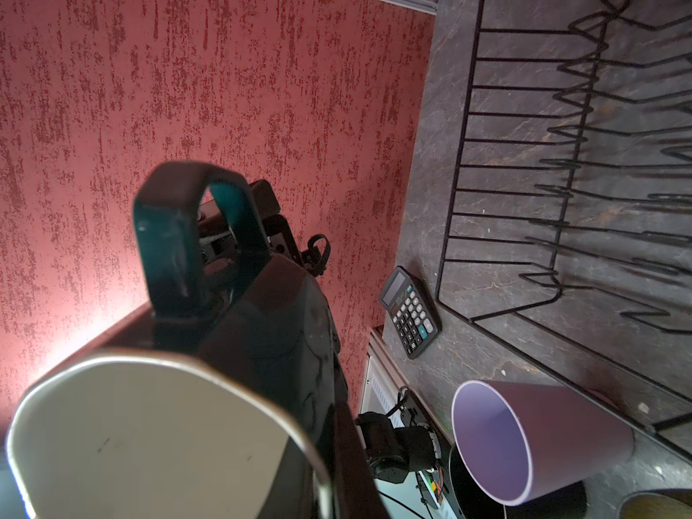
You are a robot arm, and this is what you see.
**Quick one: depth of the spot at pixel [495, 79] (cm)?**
Close to 44.0 centimetres.

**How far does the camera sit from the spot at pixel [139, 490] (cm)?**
Roughly 9.2 centimetres from the viewpoint.

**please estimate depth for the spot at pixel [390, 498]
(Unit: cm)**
The depth is 54.5 centimetres.

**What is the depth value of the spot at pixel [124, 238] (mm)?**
It's 573 millimetres away.

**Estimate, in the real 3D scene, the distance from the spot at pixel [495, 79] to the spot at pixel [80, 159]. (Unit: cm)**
Estimated: 73.8 centimetres.

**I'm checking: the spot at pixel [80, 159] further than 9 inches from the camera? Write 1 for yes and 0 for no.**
1

